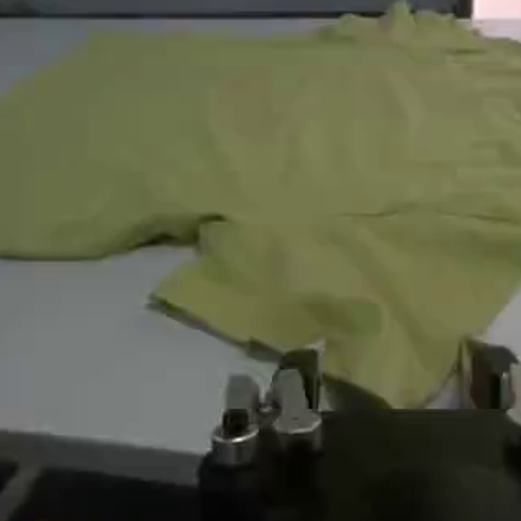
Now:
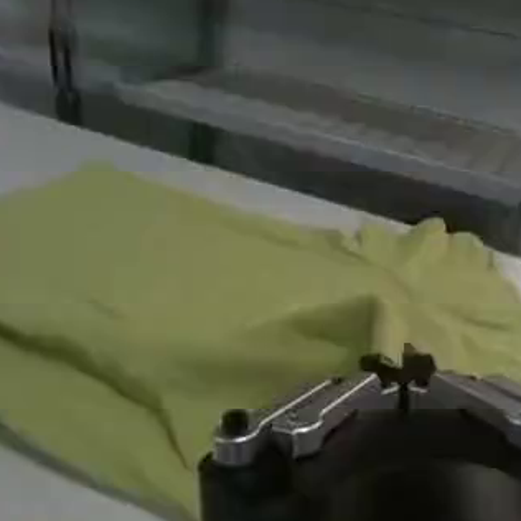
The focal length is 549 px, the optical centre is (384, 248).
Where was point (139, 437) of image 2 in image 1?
[275, 146]
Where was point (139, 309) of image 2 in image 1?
[216, 99]
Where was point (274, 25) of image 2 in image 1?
out of view
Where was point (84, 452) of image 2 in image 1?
[246, 158]
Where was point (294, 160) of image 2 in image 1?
hidden
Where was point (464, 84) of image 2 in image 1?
out of view
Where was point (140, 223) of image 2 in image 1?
[170, 60]
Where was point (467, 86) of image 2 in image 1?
out of view
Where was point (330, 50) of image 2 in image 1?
out of view
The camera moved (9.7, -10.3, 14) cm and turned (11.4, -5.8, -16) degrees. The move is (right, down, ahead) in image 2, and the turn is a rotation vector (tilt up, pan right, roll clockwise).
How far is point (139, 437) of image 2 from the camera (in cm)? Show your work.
Match in image 1: (275, 146)
Lens distortion: small
With the camera's turn undone = (275, 146) rotated by (-11.4, 5.8, 16) degrees = (349, 238)
Parallax in x = 349 - 139 = 210 px
Pixels from centre = 349 - 384 = -35 px
Depth = (focal length · move right - pixels from centre · move ahead) / parallax = (549 · 9.7 - (-35) · 14) / 210 = (5325.3 - (-490)) / 210 = 5815.3 / 210 = 27.7 cm
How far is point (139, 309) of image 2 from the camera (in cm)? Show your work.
Match in image 1: (216, 99)
Lens distortion: small
With the camera's turn undone = (216, 99) rotated by (-11.4, 5.8, 16) degrees = (310, 182)
Parallax in x = 310 - 139 = 171 px
Pixels from centre = 310 - 384 = -74 px
Depth = (focal length · move right - pixels from centre · move ahead) / parallax = (549 · 9.7 - (-74) · 14) / 171 = (5325.3 - (-1036)) / 171 = 6361.3 / 171 = 37.2 cm
